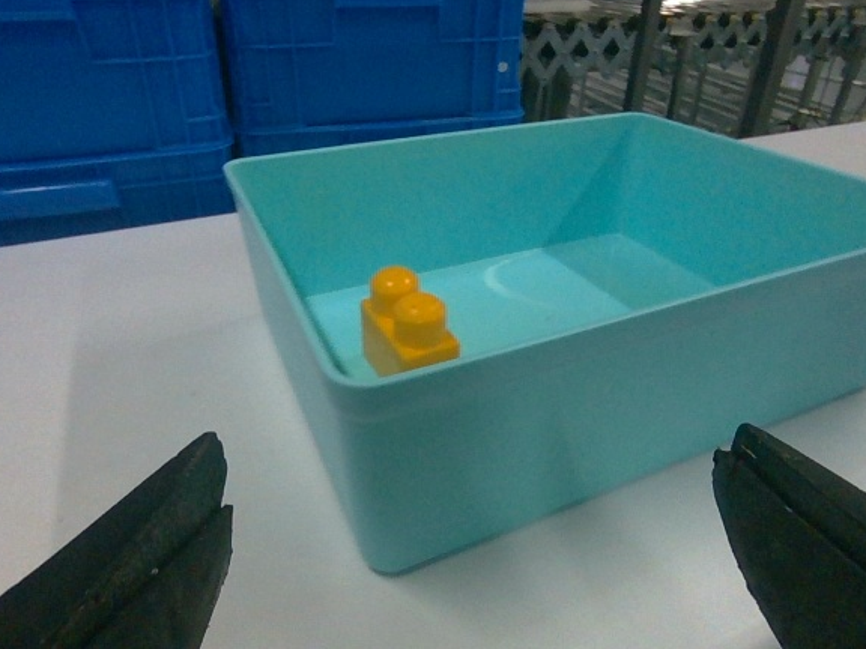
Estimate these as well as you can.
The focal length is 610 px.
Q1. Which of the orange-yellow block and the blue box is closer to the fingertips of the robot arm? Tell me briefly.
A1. Should be the blue box.

